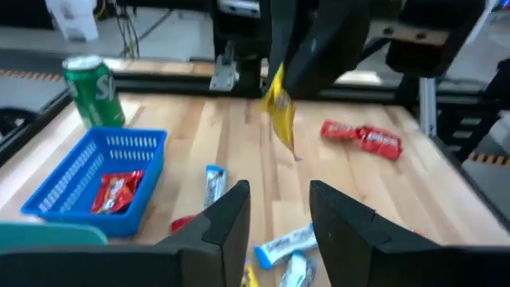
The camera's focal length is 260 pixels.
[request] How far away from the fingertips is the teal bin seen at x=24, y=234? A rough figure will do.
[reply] 26 centimeters
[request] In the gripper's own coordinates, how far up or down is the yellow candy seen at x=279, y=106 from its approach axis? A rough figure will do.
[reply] up: 3 centimeters
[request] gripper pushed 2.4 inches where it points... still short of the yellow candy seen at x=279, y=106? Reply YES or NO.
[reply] NO
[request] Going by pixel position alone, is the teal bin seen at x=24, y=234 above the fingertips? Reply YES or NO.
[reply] NO
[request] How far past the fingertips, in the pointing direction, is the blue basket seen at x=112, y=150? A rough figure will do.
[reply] 27 centimeters
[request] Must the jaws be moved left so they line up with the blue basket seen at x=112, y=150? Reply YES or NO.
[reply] YES
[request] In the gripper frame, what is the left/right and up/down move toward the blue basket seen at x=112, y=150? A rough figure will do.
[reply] left: 23 centimeters and down: 8 centimeters
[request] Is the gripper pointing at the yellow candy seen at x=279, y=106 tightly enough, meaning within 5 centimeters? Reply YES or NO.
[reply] YES
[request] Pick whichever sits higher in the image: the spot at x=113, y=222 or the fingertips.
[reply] the fingertips
